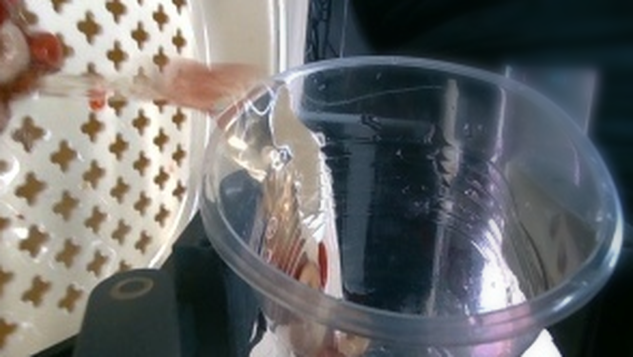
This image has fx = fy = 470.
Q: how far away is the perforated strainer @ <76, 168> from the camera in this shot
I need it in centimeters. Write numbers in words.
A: Twelve centimetres.
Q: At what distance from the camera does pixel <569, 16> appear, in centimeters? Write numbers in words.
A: Two hundred twenty-two centimetres.
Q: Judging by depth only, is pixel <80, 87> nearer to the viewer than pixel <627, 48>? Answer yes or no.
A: Yes.
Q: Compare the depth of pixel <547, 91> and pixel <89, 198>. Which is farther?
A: Pixel <547, 91>.
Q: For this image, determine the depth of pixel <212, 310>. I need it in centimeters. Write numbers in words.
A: Eight centimetres.
